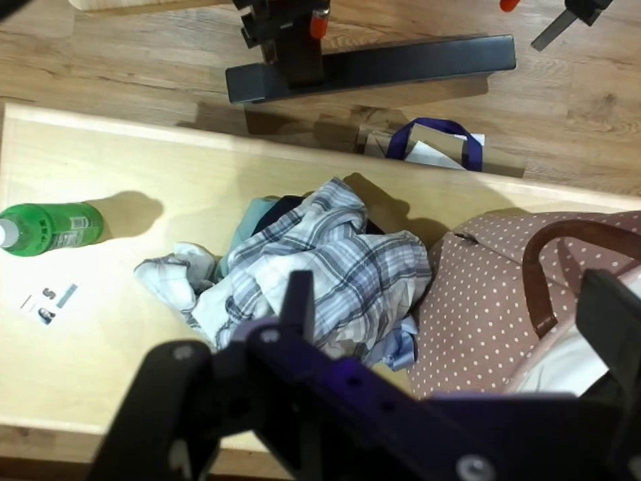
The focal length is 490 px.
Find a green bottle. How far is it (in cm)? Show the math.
Pixel: (57, 227)
Endpoints: (40, 203), (40, 254)
Span in the image = 254 - 203 = 51 px
Real span ~ 6.5 cm
Distance from the camera = focal length * real span / span in the image = 490 * 6.5 / 51 = 62.5 cm
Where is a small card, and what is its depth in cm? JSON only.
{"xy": [49, 304], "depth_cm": 76.9}
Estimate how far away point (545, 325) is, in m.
0.403
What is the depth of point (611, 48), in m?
1.236
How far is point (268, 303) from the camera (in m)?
0.620
